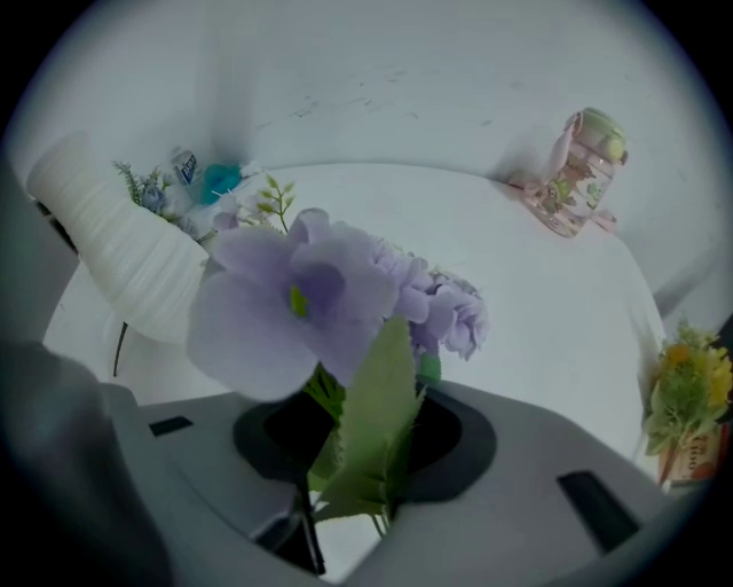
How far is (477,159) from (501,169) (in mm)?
51

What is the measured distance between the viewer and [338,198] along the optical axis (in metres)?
0.253

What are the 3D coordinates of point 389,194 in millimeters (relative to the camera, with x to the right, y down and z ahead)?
(33, -148, 246)

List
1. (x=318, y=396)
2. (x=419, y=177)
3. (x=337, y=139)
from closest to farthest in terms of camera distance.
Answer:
(x=318, y=396) < (x=419, y=177) < (x=337, y=139)

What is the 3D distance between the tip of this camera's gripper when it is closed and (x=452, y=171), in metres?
0.382

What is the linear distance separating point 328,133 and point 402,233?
307 millimetres

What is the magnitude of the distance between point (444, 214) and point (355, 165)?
0.761ft

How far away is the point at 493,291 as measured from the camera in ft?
0.490

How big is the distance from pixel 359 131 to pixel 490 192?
274 mm

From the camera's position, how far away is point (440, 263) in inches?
6.75

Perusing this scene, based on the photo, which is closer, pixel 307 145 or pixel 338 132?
pixel 338 132

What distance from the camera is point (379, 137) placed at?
274mm

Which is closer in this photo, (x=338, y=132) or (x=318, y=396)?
(x=318, y=396)

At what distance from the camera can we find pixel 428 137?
247mm

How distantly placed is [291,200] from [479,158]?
13.82 inches

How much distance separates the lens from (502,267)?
16.1 centimetres

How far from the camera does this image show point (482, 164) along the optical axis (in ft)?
0.822

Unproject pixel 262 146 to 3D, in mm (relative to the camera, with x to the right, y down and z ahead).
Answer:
(-278, -379, 334)

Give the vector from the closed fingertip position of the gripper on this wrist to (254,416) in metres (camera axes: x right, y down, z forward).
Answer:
(-0.038, -0.003, -0.054)

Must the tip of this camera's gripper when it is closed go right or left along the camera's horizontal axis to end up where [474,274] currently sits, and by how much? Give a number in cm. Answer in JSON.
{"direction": "right", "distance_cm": 11.6}

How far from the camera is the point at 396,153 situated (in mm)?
293

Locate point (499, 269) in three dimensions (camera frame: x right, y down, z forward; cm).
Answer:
(14.2, -2.2, 16.0)

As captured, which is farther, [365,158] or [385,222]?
[365,158]

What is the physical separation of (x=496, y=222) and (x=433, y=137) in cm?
20.3

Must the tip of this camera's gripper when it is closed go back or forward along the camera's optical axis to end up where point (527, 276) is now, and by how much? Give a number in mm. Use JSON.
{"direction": "forward", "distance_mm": 45}

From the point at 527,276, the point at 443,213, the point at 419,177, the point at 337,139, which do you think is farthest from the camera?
the point at 337,139

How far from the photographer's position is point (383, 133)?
266mm
